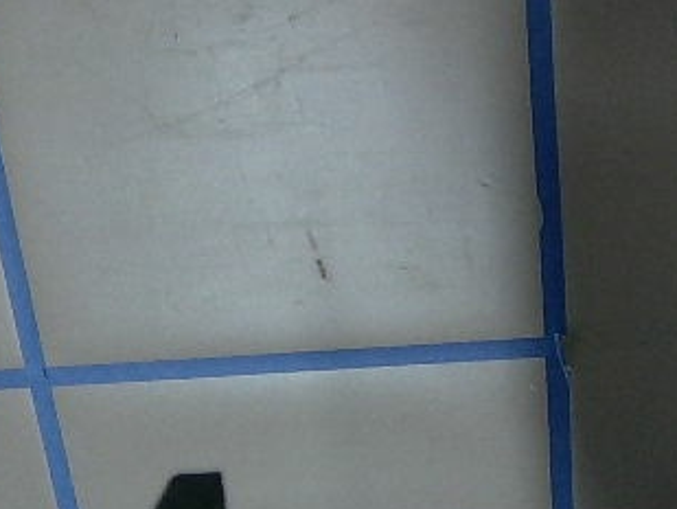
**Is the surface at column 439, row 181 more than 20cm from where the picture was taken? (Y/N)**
Y

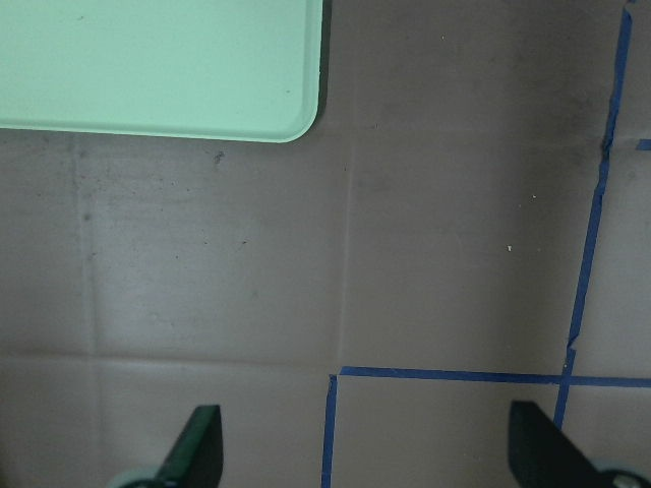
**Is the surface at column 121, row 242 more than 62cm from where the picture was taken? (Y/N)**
N

